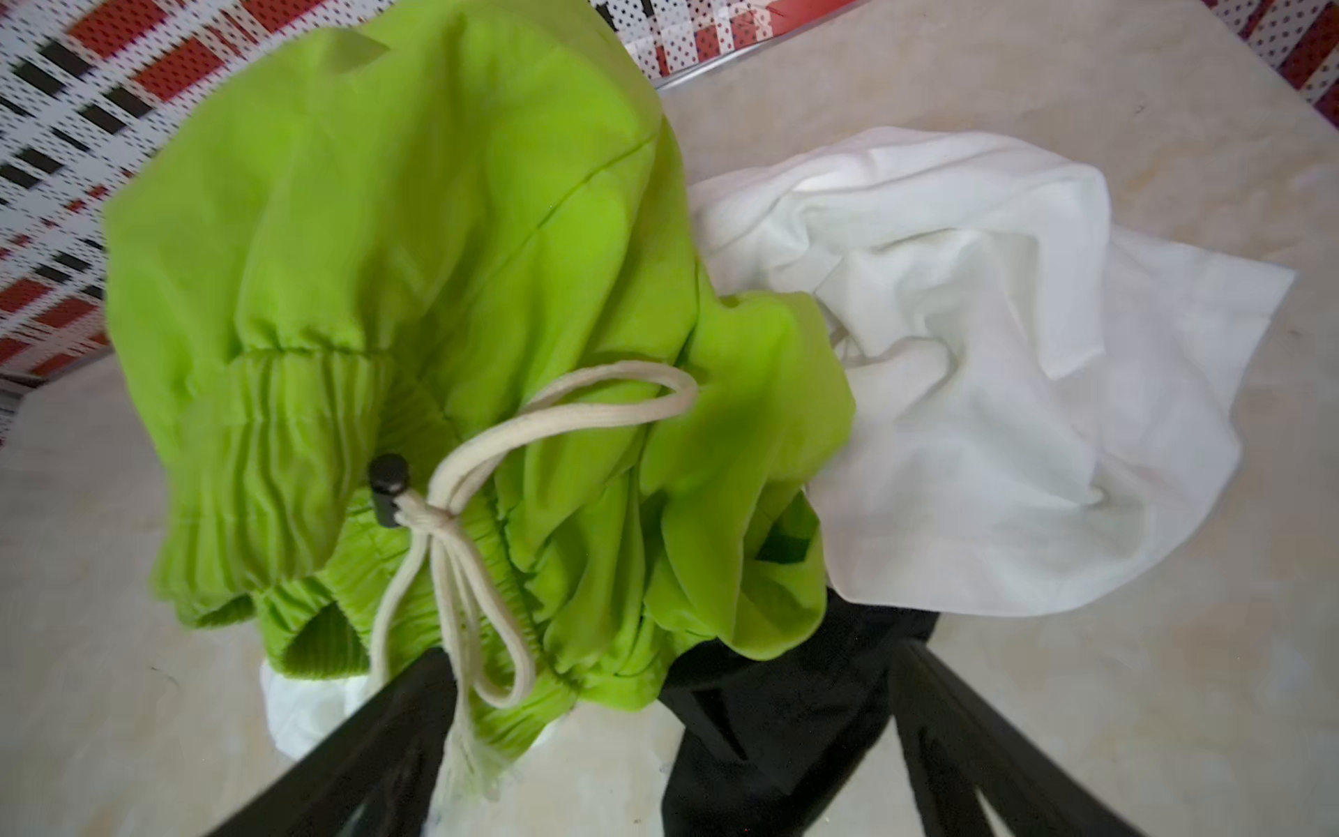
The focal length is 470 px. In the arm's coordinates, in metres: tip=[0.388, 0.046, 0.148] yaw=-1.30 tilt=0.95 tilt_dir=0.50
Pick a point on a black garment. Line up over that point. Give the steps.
Black garment: at (788, 719)
Going straight down, the gripper lands at: (753, 664)
Error right in the picture ≈ 0.010 m
Error up in the picture ≈ -0.018 m
Picture right, in the arm's axes = (cos(yaw), sin(yaw)) = (cos(-1.30), sin(-1.30)) = (0.267, -0.964)
Picture up, in the arm's axes = (-sin(yaw), cos(yaw)) = (0.964, 0.267)
Move = error right × picture right + error up × picture up = 0.010 × (0.267, -0.964) + (-0.018) × (0.964, 0.267) = (-0.015, -0.014) m
New position = tip + move = (0.388, 0.046) + (-0.015, -0.014) = (0.373, 0.032) m
Distance to move = √((-0.015)² + (-0.014)²) = 0.021 m
Lined up before the move (within 0.02 m)? 0.021 ≥ 0.02, so no
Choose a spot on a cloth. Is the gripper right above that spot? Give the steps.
Cloth: at (1043, 341)
Going straight down, the gripper lands at: (753, 664)
Error right in the picture ≈ 0.121 m
Error up in the picture ≈ 0.100 m
Picture right, in the arm's axes = (cos(yaw), sin(yaw)) = (cos(-1.30), sin(-1.30)) = (0.267, -0.964)
Picture up, in the arm's axes = (-sin(yaw), cos(yaw)) = (0.964, 0.267)
Move = error right × picture right + error up × picture up = 0.121 × (0.267, -0.964) + 0.100 × (0.964, 0.267) = (0.129, -0.090) m
New position = tip + move = (0.388, 0.046) + (0.129, -0.090) = (0.517, -0.044) m
Distance to move = √(0.129² + (-0.090)²) = 0.157 m
Lined up (within 0.02 m)? 0.157 ≥ 0.02, so no
